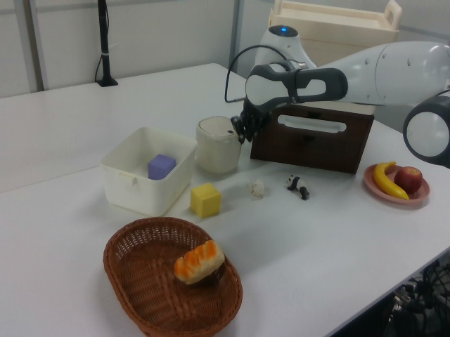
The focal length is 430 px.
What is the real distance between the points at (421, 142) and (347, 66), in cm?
21.3
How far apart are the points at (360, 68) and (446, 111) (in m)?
0.192
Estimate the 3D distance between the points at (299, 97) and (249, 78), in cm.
13.2
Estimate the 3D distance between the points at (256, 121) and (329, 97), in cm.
38.9
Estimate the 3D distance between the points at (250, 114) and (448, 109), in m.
0.585
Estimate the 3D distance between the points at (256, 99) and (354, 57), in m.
0.224
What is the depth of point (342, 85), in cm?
77.6
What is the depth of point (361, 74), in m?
0.758
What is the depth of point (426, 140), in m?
0.627
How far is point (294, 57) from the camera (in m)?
0.951
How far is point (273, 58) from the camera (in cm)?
98.0
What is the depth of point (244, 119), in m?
1.137
